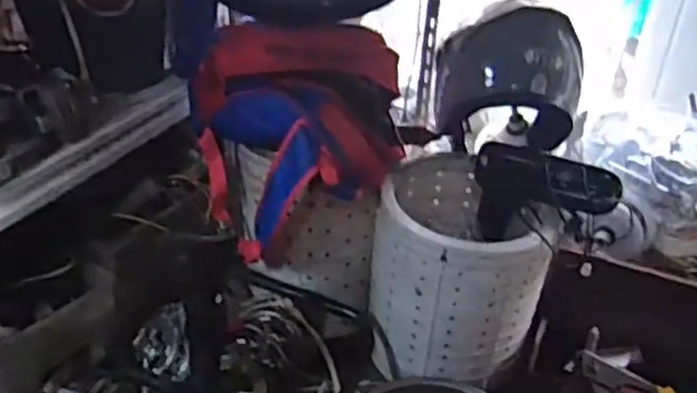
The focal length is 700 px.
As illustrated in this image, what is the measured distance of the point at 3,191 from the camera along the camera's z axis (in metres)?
0.95

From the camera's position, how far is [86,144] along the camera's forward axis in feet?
3.46

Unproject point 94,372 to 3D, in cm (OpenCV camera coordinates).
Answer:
(-38.3, 27.3, 112.8)

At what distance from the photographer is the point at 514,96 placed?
42.92 inches

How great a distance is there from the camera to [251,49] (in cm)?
103.3

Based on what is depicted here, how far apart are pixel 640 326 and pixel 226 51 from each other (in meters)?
0.79

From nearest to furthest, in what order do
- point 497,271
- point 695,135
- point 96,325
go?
point 497,271
point 96,325
point 695,135

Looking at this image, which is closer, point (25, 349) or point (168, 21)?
point (25, 349)

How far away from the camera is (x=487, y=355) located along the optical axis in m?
1.09

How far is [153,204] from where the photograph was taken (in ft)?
4.05

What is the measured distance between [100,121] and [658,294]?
919mm

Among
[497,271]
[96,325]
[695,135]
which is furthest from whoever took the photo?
[695,135]

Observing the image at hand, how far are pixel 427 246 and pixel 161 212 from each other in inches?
19.47

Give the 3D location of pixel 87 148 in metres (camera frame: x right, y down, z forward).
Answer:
(-0.357, -0.063, 1.056)

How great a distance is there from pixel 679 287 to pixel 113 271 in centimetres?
91.0

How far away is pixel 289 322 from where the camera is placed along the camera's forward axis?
3.760 feet

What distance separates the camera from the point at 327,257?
3.884 feet

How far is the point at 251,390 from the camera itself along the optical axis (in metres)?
1.07

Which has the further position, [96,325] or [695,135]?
[695,135]

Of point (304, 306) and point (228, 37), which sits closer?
point (228, 37)

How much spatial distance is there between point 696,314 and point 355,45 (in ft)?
2.31

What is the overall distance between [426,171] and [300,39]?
1.115ft

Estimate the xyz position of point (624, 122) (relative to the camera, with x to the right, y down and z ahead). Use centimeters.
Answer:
(53.0, -14.1, 130.4)
